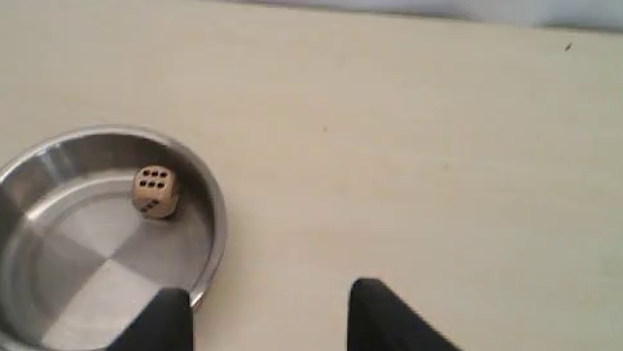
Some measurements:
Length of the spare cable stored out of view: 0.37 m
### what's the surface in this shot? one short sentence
It's a pale, light wood-like tabletop.

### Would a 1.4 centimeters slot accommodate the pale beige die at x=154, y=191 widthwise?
No.

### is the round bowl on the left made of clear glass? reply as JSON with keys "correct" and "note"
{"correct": false, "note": "The round bowl on the left is shiny silver metal, not clear glass."}

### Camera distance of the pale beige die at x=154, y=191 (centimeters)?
45.0 centimeters.

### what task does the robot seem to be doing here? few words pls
Picking or placing a small object

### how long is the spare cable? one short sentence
The spare cable is 0.37 m long.

